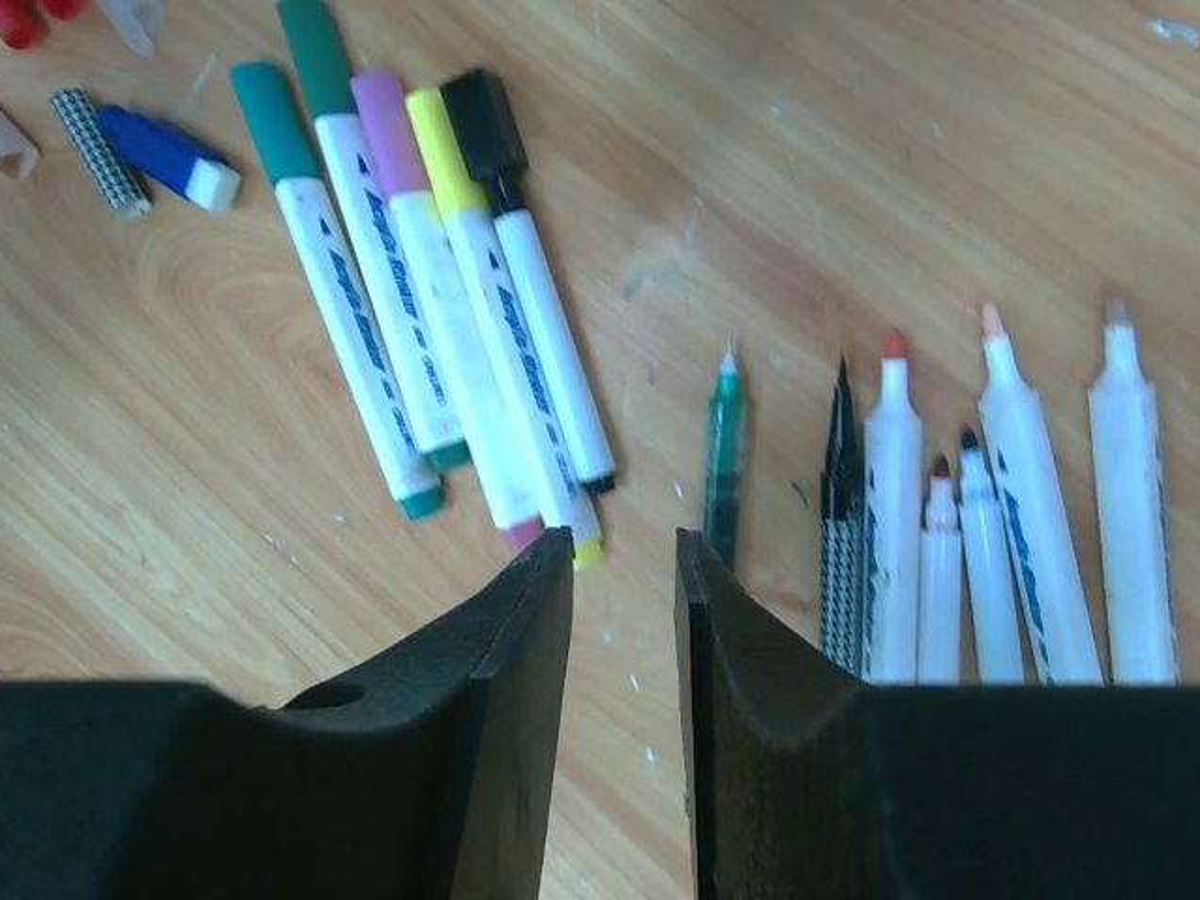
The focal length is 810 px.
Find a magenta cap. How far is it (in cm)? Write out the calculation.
Location: (377, 85)
Edges: (373, 71), (407, 192)
Size in the image = sqrt((407 - 373)^2 + (192 - 71)^2) = 126 px
True size ≈ 3.1 cm
Depth = focal length * true size / size in the image = 810 * 3.1 / 126 = 19.9 cm
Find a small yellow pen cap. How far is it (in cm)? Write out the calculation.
Location: (460, 195)
Edges: (424, 89), (464, 210)
Size in the image = sqrt((464 - 424)^2 + (210 - 89)^2) = 127 px
True size ≈ 3.0 cm
Depth = focal length * true size / size in the image = 810 * 3.0 / 127 = 19.1 cm
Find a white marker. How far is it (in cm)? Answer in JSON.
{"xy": [1122, 402], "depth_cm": 16.5}
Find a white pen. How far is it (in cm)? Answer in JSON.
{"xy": [940, 524], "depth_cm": 18.2}
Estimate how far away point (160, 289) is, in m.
0.231
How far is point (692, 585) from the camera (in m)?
0.113
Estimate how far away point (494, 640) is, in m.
0.093
